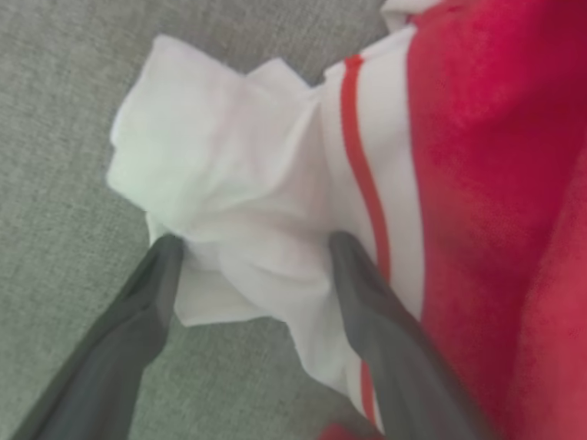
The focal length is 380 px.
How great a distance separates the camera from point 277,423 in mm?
105

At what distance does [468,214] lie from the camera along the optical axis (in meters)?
0.088

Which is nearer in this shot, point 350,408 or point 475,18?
point 475,18

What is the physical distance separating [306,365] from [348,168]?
0.171 feet

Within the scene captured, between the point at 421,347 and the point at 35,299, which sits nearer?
the point at 421,347

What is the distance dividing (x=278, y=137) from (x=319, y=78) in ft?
0.050

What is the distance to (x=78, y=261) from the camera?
0.090 metres

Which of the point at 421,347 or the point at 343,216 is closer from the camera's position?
the point at 421,347

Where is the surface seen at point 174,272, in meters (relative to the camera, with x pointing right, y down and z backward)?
(-0.028, 0.012, -0.088)

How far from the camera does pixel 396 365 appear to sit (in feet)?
0.227

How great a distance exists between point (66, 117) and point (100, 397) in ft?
0.200

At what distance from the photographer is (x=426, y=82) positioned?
81mm

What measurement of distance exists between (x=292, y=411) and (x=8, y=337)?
0.079 meters

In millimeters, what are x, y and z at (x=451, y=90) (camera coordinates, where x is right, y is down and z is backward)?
(33, -27, -79)

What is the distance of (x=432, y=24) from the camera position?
0.263 feet

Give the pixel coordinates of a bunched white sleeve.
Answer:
(213,153)

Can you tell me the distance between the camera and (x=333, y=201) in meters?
0.094

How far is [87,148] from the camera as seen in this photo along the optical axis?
8.4cm
